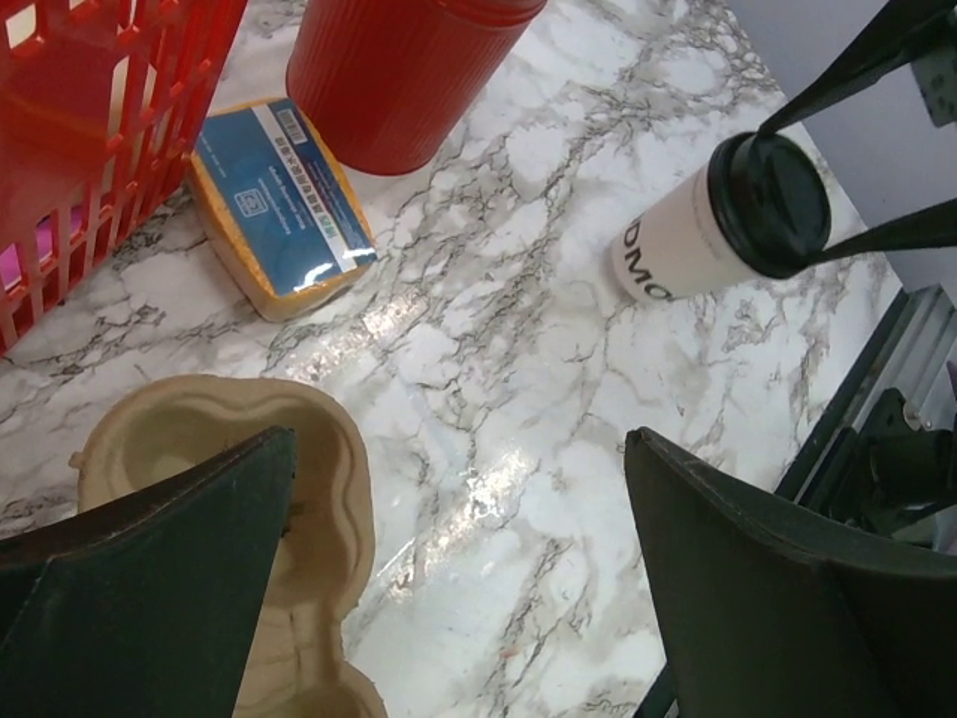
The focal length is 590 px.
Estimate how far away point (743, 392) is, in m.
0.490
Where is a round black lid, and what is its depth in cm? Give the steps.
Position in the image: (766, 187)
Edge pixels: (734, 136), (805, 268)
Size in pixels = √((805 − 734)² + (268 − 136)²) = 150 px
Actual size ≈ 8.6 cm
Depth = focal length × actual size / size in pixels = 590 × 8.6 / 150 = 33.8 cm
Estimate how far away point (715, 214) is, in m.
0.327
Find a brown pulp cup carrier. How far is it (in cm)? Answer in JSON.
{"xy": [177, 422], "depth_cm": 23.1}
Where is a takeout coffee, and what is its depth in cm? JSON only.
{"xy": [749, 217], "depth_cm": 32.0}
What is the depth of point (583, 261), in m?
0.440
